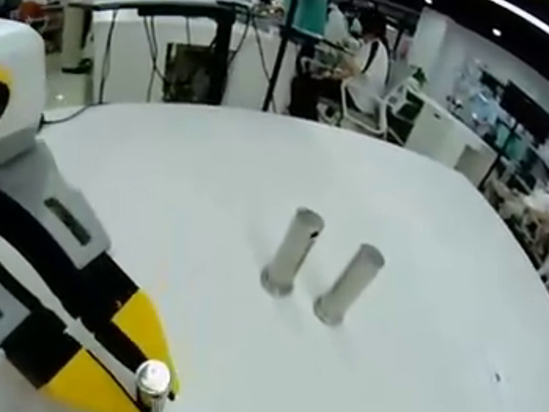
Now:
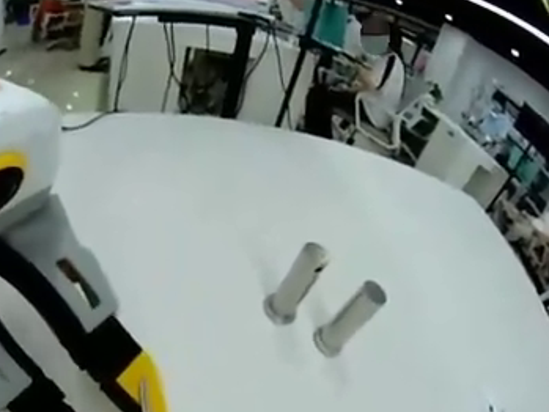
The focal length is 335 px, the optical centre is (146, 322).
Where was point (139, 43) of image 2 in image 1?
[120, 40]
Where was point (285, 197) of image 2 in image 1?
[274, 175]
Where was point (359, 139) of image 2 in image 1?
[346, 124]
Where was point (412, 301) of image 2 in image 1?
[409, 271]
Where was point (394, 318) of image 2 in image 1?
[392, 288]
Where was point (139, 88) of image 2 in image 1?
[122, 85]
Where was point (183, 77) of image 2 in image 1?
[166, 73]
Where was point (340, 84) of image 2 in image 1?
[323, 71]
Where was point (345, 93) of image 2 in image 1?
[329, 80]
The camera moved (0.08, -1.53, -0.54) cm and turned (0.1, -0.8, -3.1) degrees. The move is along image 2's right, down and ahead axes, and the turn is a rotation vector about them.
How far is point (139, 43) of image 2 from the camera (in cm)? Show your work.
In image 1: (120, 40)
Lens distortion: too large to triangulate
Depth ≈ 130.3 cm
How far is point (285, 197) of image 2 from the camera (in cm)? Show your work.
In image 1: (274, 175)
Lens distortion: too large to triangulate
Depth ≈ 32.1 cm
